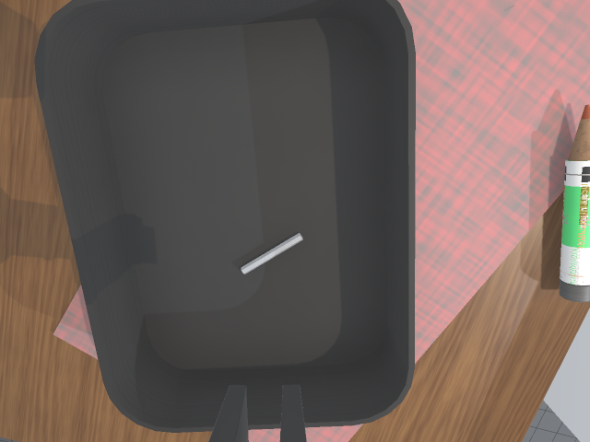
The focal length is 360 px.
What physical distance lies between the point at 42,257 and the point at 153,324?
0.303 feet

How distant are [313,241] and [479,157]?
0.120m

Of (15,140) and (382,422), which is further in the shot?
(382,422)

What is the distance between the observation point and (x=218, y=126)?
23.1cm

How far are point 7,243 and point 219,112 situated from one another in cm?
18.1

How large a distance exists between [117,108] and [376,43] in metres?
0.164

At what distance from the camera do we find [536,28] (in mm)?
216

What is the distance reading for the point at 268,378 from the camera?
25.9 cm

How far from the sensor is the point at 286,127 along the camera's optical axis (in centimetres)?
23.0

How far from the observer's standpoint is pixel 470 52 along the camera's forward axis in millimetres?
220

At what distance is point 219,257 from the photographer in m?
0.252

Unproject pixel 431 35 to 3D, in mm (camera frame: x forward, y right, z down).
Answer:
(218, 82, -111)

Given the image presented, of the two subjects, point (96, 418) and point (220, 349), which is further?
point (96, 418)

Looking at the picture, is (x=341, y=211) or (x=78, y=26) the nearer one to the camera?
(x=78, y=26)

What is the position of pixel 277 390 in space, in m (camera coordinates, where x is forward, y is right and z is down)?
(0.246, -0.012, 0.115)

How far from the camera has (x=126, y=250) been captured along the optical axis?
24.5 cm

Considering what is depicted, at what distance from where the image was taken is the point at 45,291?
26.8 centimetres
